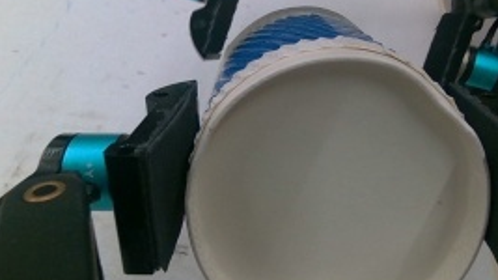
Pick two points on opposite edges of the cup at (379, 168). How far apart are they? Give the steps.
Physical size: about 5.8 cm
Edges: (191, 168), (485, 168)
Apparent size = 485 - 191 = 294 px
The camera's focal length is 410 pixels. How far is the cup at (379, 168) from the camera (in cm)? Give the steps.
Distance from the camera = focal length * physical size / apparent size = 410 * 5.8 / 294 = 8.1 cm
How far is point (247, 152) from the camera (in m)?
0.08
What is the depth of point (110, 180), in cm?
7.3
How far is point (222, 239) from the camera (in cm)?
8.4
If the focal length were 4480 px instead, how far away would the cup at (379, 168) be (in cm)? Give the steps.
Distance from the camera = focal length * physical size / apparent size = 4480 * 5.8 / 294 = 88.4 cm
